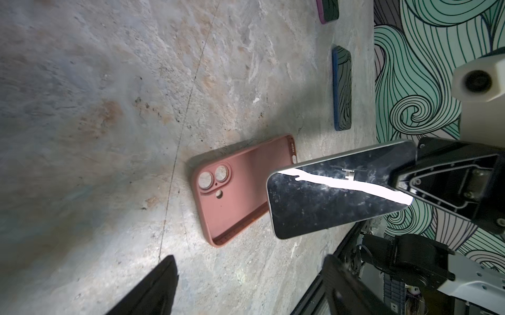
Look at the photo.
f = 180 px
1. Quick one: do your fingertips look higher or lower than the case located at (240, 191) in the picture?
lower
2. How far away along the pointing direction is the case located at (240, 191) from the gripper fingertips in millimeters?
93
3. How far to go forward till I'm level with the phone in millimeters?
77
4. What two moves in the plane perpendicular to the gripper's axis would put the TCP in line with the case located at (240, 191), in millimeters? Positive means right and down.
[-7, 22]
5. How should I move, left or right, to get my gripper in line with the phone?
right
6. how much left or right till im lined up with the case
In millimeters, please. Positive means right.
-7
